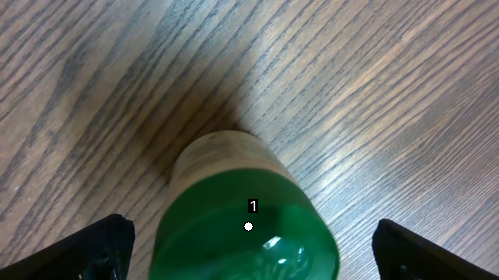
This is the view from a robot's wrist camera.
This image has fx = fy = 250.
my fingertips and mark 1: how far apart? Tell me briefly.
Around 2.0 cm to mark 1.
